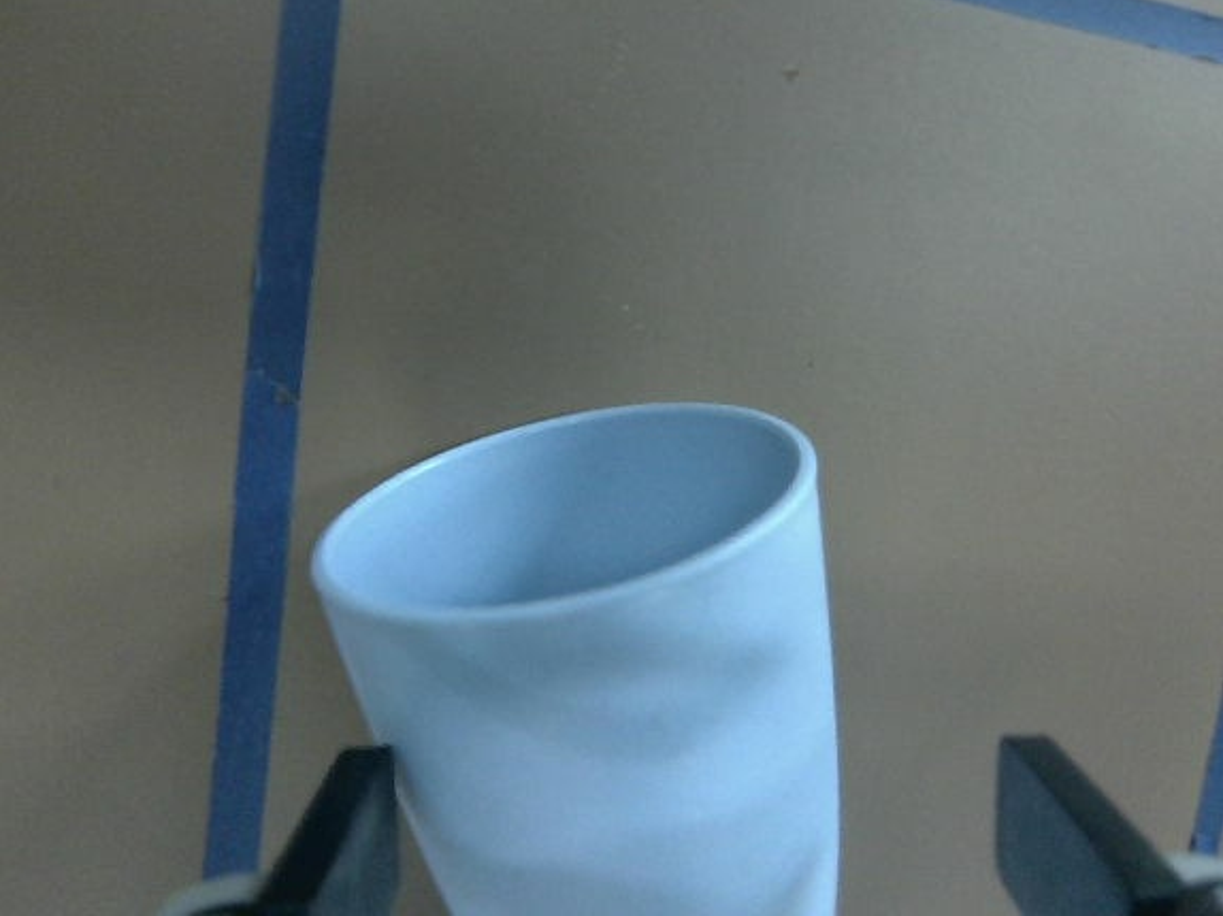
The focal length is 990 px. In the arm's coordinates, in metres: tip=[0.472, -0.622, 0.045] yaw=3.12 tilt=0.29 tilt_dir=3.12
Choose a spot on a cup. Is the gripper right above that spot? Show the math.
Cup: pixel (612, 682)
Spot straight below the gripper: (689, 764)
Gap right in the picture ≈ -0.019 m
Gap up in the picture ≈ 0.024 m
Picture right, in the arm's axes = (cos(yaw), sin(yaw)) = (cos(3.12), sin(3.12)) = (-1.000, 0.022)
Picture up, in the arm's axes = (-sin(yaw), cos(yaw)) = (-0.022, -1.000)
Move = gap right * picture right + gap up * picture up = -0.019 * (-1.000, 0.022) + 0.024 * (-0.022, -1.000) = (0.018, -0.024) m
New position = tip + move = (0.472, -0.622) + (0.018, -0.024) = (0.490, -0.646) m
Length of the move = sqrt(0.018^2 + (-0.024)^2) = 0.030 m
Lined up (within 0.02 m)? 0.030 >= 0.02, so no
